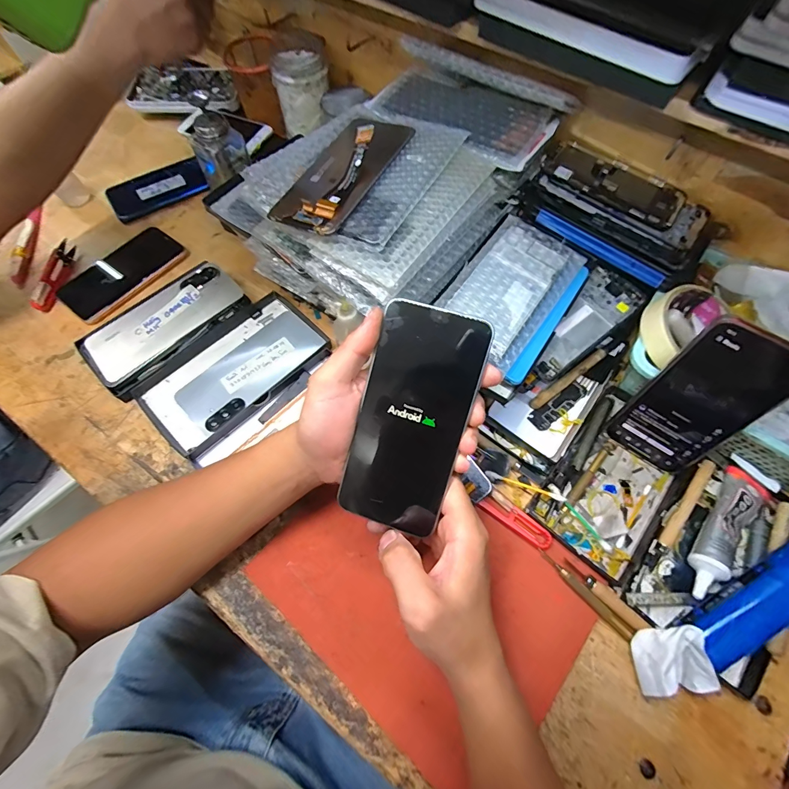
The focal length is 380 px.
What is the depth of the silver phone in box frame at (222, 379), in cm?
42.4
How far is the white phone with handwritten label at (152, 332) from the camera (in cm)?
43.3
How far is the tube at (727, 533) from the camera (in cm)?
33.9
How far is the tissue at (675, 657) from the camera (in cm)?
29.7
